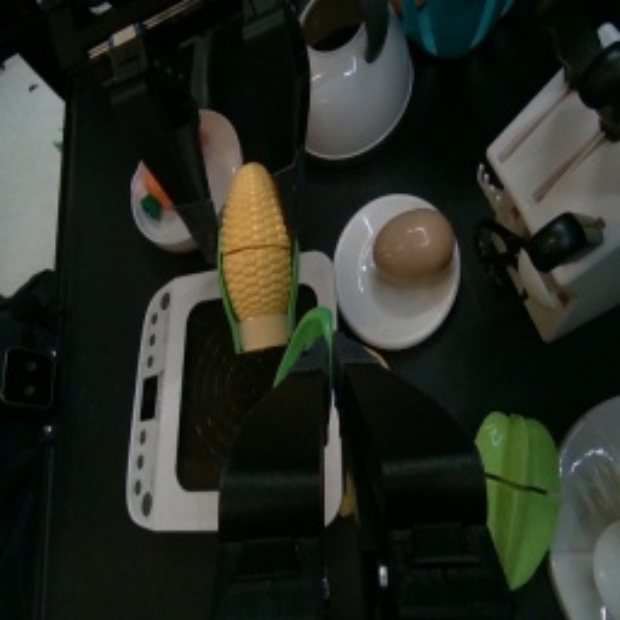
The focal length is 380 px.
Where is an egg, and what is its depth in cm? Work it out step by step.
Position in the image: (400, 262)
Edge pixels: (372, 255), (452, 234)
Span in pixels = √((452 − 372)² + (255 − 234)²) = 83 px
Actual span ≈ 5.7 cm
Distance from the camera = focal length × actual span / span in pixels = 380 × 5.7 / 83 = 26.1 cm
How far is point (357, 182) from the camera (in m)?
0.338
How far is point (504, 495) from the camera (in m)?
0.213
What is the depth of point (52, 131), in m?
1.564
